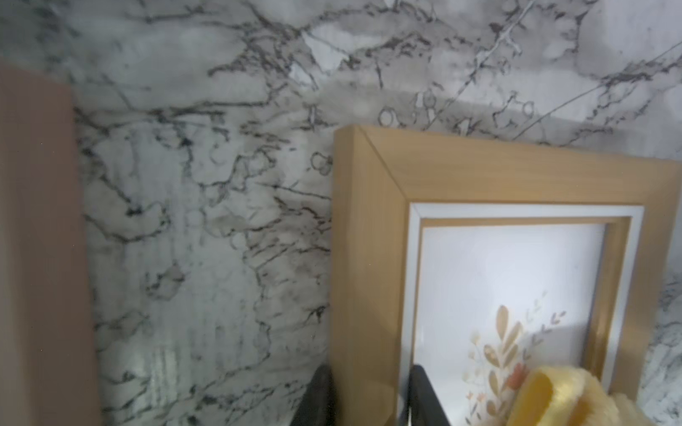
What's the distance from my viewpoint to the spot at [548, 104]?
10.4 cm.
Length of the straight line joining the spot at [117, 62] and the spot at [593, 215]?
14.4 cm.
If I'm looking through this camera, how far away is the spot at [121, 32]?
6.6 cm.
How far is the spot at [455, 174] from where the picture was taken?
7.5 cm.
